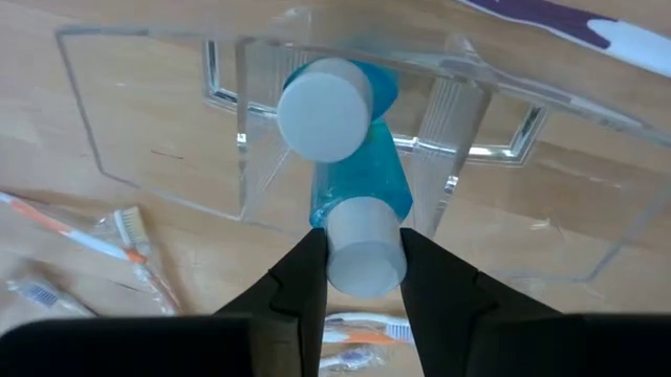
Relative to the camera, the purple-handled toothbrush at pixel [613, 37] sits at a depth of 138 mm.
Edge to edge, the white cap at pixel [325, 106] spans 23 mm.
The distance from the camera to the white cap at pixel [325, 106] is 80 mm.
